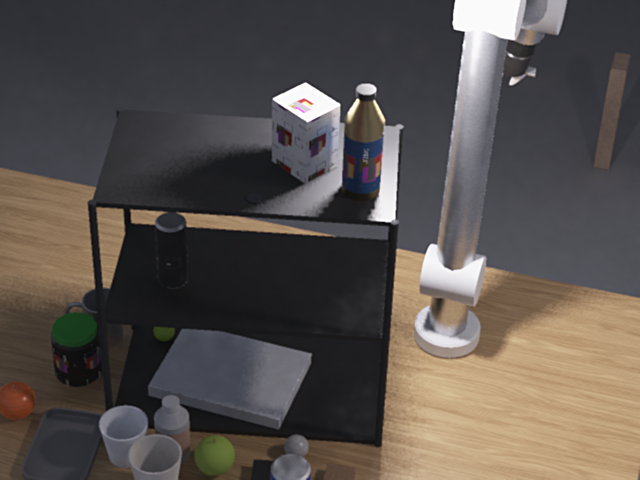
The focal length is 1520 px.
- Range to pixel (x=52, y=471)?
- Pixel (x=52, y=471) sits about 2.65 metres away.
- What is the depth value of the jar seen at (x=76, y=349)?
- 2.75 metres from the camera.
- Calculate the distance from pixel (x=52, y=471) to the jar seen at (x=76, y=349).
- Roughly 0.23 metres.
